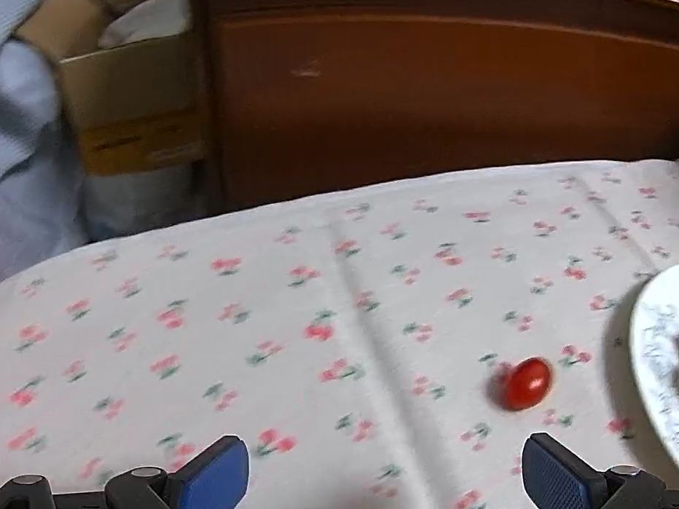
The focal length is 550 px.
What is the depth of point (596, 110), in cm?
38.3
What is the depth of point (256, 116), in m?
0.342
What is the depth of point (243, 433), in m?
0.225
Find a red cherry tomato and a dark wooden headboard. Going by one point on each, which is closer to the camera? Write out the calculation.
Red cherry tomato: at (524, 387), depth ≈ 23.8 cm
Dark wooden headboard: at (367, 54), depth ≈ 32.3 cm
Depths: 23.8 < 32.3
Closer: red cherry tomato
